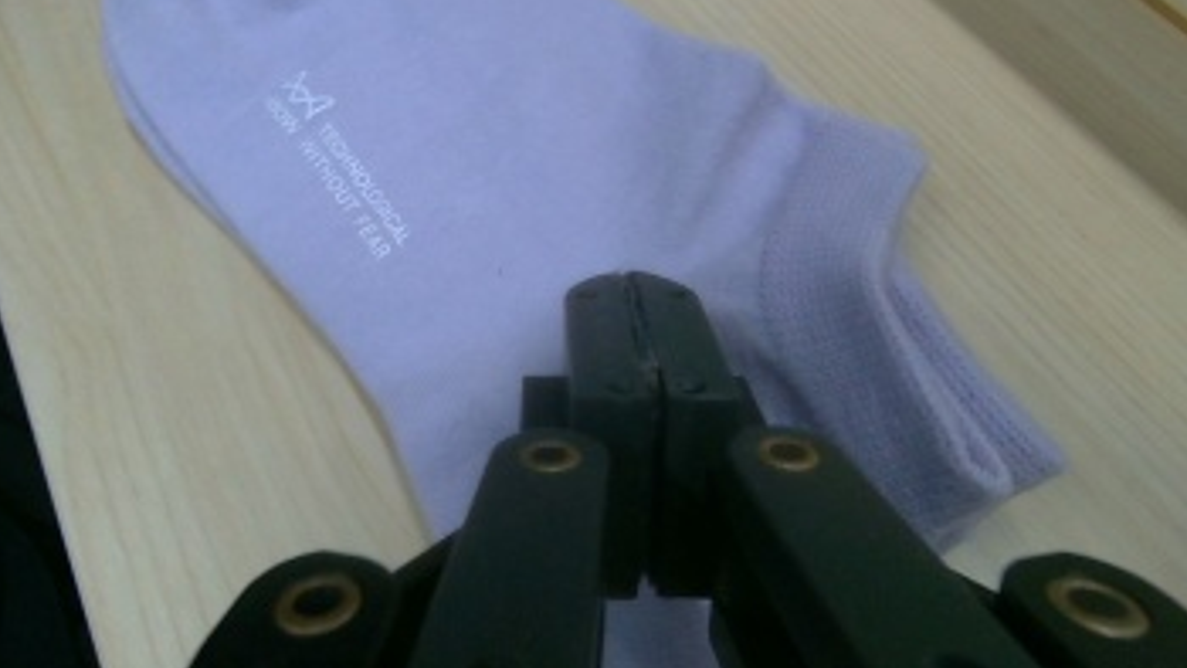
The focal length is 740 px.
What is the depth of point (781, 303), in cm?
9.8
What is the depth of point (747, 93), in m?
0.113
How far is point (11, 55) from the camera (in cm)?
15.0
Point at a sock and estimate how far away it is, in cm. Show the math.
Pixel: (459, 140)
Edges: (350, 365), (754, 62)
Size in the image = √((754 − 350)² + (365 − 62)²) = 505 px
Real size ≈ 7.7 cm
Distance = focal length × real size / size in the image = 740 × 7.7 / 505 = 11.3 cm
